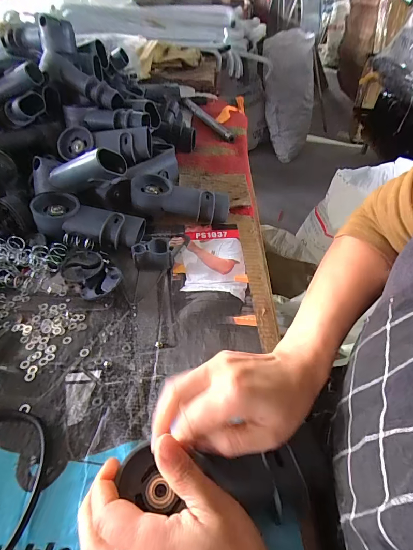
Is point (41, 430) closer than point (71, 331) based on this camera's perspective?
Yes

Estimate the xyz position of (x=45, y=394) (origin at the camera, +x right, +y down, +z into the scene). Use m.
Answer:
(-0.165, 0.123, 0.319)

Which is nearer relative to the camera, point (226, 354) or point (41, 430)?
point (226, 354)

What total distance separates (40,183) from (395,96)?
2459 millimetres

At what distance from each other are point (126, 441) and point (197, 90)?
102.6 cm

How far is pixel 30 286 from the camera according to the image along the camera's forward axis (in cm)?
41.7

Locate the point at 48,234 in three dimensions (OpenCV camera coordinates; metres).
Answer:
(-0.237, -0.060, 0.466)

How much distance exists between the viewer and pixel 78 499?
0.259 meters

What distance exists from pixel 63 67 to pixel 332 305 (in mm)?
640

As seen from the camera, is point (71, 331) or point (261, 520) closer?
point (261, 520)

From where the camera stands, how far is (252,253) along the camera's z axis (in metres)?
0.481

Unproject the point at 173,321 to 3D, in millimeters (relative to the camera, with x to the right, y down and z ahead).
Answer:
(-42, 59, 394)

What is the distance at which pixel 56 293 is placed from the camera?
413 mm

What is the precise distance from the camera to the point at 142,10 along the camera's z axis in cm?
116.5

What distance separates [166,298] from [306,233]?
0.813 meters

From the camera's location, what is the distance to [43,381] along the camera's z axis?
0.329 meters

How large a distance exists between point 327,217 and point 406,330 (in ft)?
2.792

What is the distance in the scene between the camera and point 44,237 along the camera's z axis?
0.459m

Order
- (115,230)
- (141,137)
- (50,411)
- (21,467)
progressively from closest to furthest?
(21,467)
(50,411)
(115,230)
(141,137)

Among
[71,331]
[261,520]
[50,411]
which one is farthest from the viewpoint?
[71,331]

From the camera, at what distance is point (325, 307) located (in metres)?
0.289

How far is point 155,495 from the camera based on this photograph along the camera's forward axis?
0.225 metres

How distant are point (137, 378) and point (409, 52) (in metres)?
2.774
